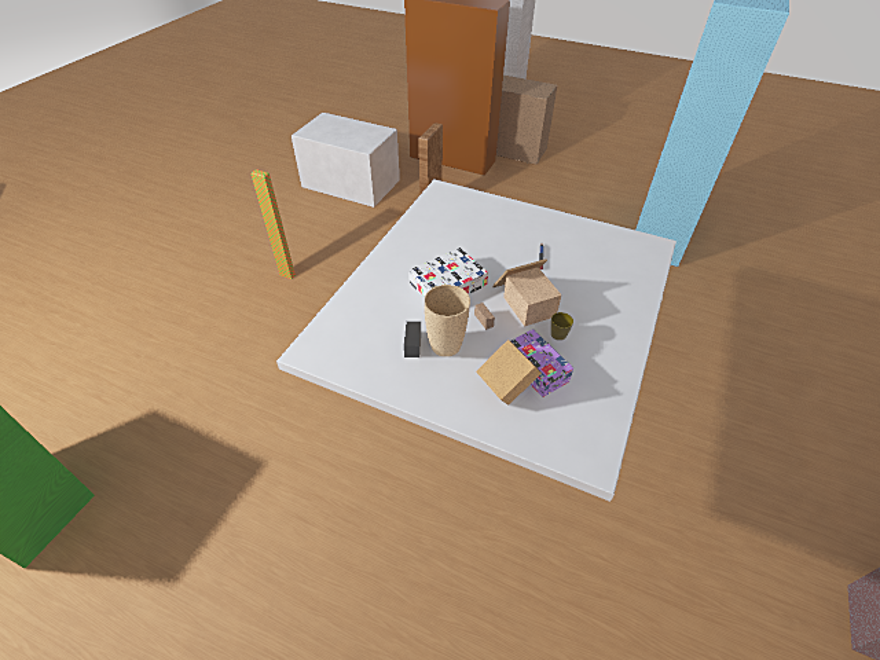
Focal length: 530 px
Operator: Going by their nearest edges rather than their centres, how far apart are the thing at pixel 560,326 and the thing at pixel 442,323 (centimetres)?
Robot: 18.7 centimetres
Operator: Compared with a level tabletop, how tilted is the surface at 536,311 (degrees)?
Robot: 90°
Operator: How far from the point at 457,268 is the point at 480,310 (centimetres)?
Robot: 13.7 centimetres
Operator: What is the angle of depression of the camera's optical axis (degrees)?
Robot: 47°
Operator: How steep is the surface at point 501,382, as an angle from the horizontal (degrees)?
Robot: 34°
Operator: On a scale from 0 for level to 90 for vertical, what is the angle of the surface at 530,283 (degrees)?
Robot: 0°
